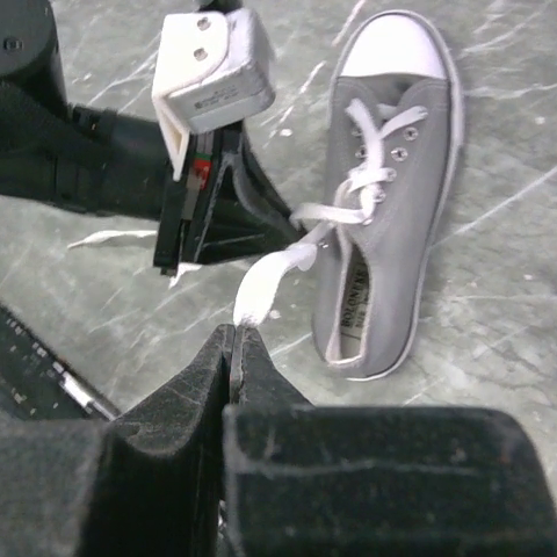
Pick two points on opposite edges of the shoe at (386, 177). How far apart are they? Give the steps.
Actual size ≈ 21.7 cm
Opposite edges: (315, 342), (445, 44)
Size in pixels = √((445 - 315)² + (342 - 44)²) = 325 px
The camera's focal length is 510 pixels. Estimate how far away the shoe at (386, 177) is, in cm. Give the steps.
Distance = focal length × actual size / size in pixels = 510 × 21.7 / 325 = 34.1 cm
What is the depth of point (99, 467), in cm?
3.3
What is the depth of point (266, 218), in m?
0.301
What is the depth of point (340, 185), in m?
0.306
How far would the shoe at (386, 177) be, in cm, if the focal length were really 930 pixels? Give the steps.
Distance = focal length × actual size / size in pixels = 930 × 21.7 / 325 = 62.1 cm
